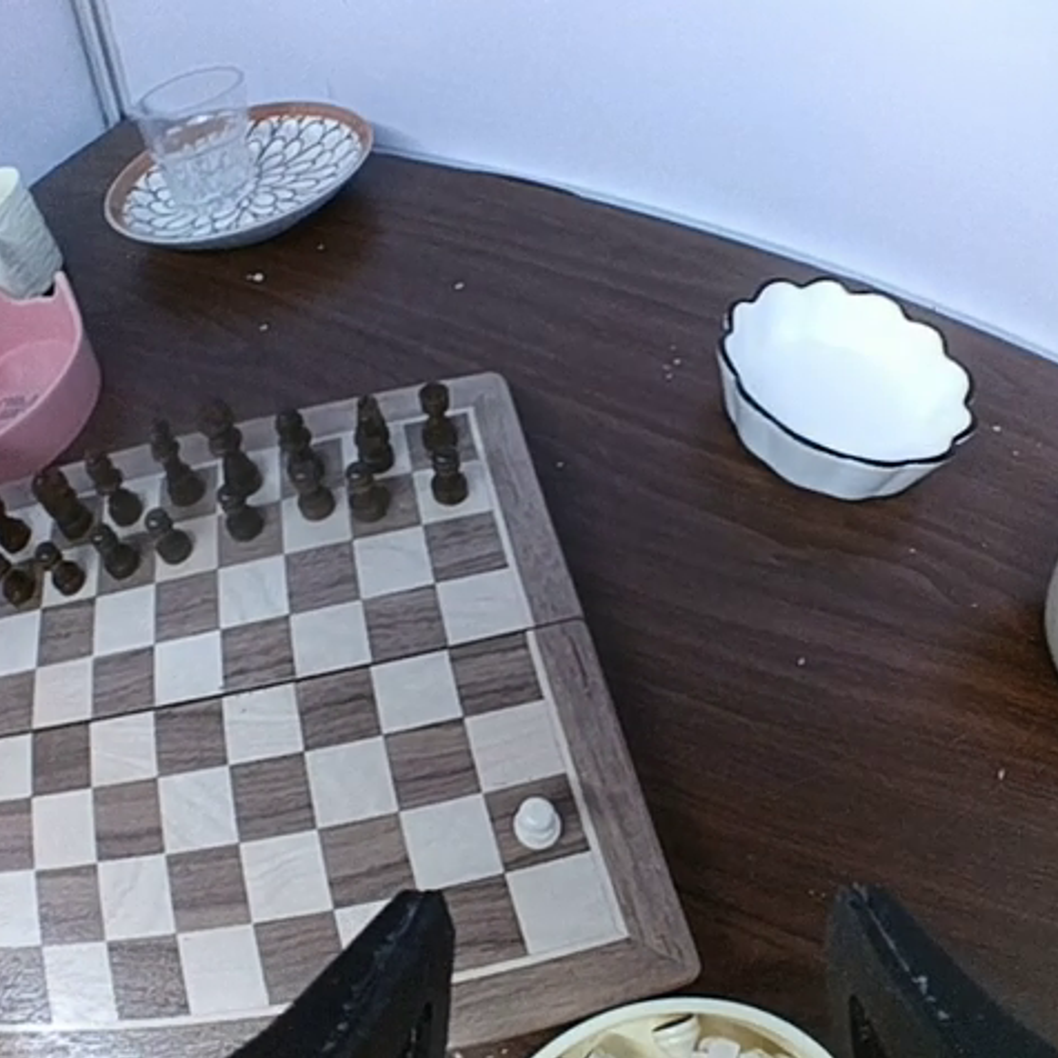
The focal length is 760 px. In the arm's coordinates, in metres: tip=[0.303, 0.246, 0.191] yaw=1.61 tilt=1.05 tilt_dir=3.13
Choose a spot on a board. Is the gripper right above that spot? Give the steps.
Board: at (212, 754)
Where the gripper would land: (596, 976)
Error right in the image: about -0.144 m
Error up in the image: about 0.067 m
Image right, in the arm's axes = (cos(yaw), sin(yaw)) = (cos(1.61), sin(1.61)) = (-0.039, 0.999)
Image up, in the arm's axes = (-sin(yaw), cos(yaw)) = (-0.999, -0.039)
Move = error right * image right + error up * image up = -0.144 * (-0.039, 0.999) + 0.067 * (-0.999, -0.039) = (-0.061, -0.146) m
Target = tip + move = (0.303, 0.246) + (-0.061, -0.146) = (0.242, 0.100) m
Distance to move = sqrt((-0.061)^2 + (-0.146)^2) = 0.158 m
Lined up (within 0.02 m)? 0.158 >= 0.02, so no
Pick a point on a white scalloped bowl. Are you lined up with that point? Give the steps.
White scalloped bowl: at (845, 394)
Where the gripper would land: (596, 976)
Error right in the image: about 0.136 m
Error up in the image: about 0.290 m
Image right, in the arm's axes = (cos(yaw), sin(yaw)) = (cos(1.61), sin(1.61)) = (-0.039, 0.999)
Image up, in the arm's axes = (-sin(yaw), cos(yaw)) = (-0.999, -0.039)
Move = error right * image right + error up * image up = 0.136 * (-0.039, 0.999) + 0.290 * (-0.999, -0.039) = (-0.295, 0.125) m
Target = tip + move = (0.303, 0.246) + (-0.295, 0.125) = (0.008, 0.371) m
Distance to move = sqrt((-0.295)^2 + 0.125^2) = 0.320 m
Lined up (within 0.02 m)? 0.320 >= 0.02, so no
